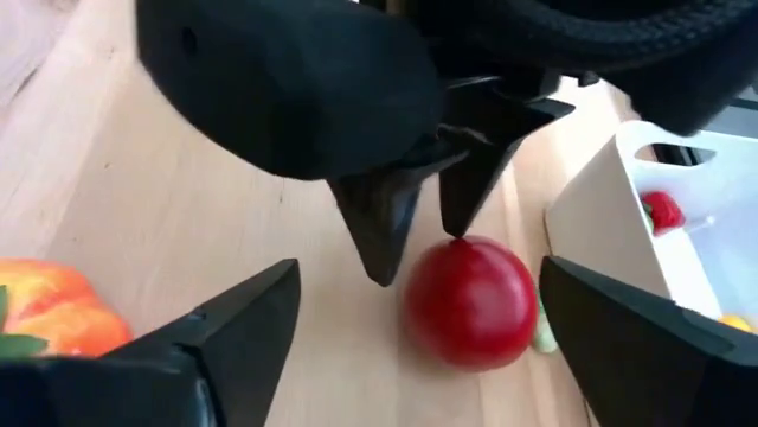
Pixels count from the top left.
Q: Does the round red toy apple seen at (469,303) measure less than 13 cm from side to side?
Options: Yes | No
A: Yes
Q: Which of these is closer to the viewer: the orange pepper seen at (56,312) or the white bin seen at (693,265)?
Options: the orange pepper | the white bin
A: the orange pepper
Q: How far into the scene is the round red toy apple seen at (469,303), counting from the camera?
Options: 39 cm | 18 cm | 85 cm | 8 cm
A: 18 cm
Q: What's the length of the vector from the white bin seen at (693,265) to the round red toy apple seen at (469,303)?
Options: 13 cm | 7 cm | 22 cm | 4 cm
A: 22 cm
